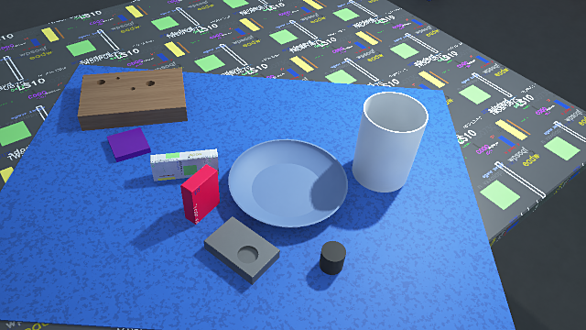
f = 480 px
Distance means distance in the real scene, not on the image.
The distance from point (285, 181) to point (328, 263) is 14 cm.
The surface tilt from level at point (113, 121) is 90°.
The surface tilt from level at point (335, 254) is 0°.
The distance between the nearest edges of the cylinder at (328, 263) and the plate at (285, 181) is 3 cm.
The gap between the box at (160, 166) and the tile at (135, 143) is 4 cm.
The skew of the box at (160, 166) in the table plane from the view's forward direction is 75°.
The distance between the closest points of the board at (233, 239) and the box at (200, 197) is 3 cm.
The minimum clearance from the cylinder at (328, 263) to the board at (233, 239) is 5 cm.
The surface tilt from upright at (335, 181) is 59°.
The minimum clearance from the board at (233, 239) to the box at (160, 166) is 8 cm.
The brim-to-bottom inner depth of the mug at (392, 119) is 10 cm.
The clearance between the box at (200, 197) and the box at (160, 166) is 4 cm.
